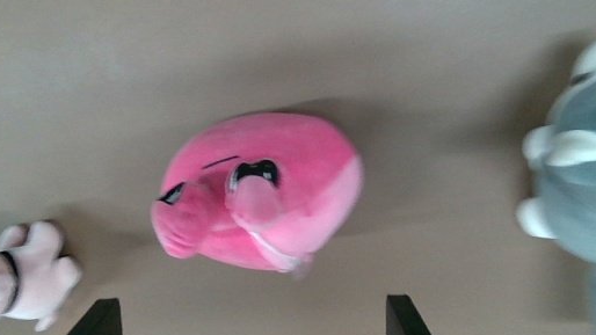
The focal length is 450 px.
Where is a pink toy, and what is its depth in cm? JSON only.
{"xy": [260, 190], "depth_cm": 29.8}
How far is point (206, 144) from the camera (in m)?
0.39
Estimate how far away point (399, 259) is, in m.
0.49
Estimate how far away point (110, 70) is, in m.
0.51
